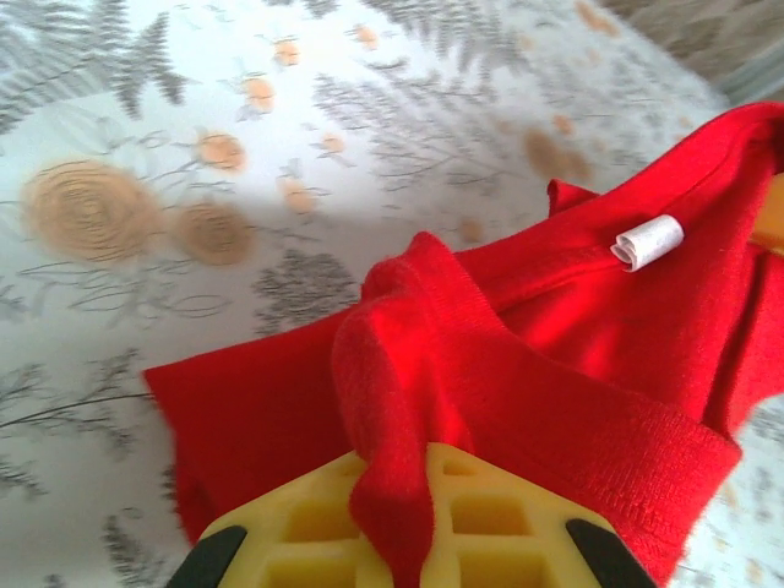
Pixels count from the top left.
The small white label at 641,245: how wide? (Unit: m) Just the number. 0.011
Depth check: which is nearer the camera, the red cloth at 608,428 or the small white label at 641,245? red cloth
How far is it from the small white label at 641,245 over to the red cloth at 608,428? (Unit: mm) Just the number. 61
